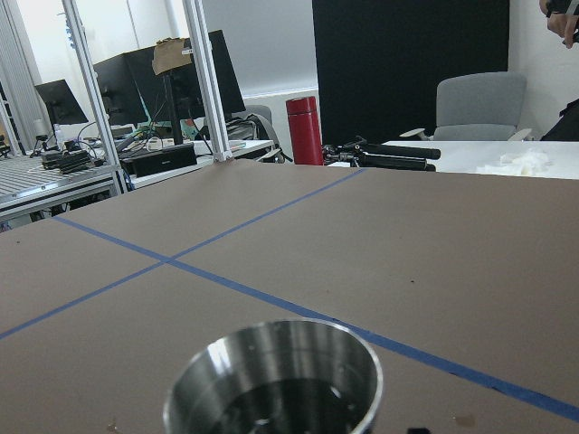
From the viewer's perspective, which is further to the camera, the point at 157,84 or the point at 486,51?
the point at 486,51

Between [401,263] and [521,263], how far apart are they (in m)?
0.098

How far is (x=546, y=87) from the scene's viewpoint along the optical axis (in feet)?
6.877

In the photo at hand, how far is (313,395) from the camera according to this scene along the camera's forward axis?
0.117 meters

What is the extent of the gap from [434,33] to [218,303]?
236.9cm

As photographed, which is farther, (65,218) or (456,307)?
(65,218)

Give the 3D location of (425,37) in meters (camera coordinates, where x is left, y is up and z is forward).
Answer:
(-0.752, 1.009, 2.329)

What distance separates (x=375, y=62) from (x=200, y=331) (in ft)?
8.304

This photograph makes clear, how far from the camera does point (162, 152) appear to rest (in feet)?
5.120

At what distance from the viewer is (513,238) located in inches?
15.72

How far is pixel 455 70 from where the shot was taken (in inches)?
89.76

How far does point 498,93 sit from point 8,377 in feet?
7.256

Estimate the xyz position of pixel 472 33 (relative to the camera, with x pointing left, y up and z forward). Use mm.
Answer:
(-947, 962, 2175)

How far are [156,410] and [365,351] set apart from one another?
0.202 meters

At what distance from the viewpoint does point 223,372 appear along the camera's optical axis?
0.368ft

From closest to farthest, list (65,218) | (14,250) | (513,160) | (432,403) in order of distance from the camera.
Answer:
(432,403) < (14,250) < (65,218) < (513,160)

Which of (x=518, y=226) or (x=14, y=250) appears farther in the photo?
(x=14, y=250)

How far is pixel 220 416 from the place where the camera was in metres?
0.110

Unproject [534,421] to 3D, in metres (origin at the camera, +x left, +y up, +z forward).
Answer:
(-0.121, -0.101, 0.208)

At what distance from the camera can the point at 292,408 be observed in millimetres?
118

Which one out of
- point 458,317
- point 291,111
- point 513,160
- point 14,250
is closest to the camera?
point 458,317

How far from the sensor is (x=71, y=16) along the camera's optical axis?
3.878 feet

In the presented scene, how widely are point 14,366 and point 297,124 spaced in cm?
68.3
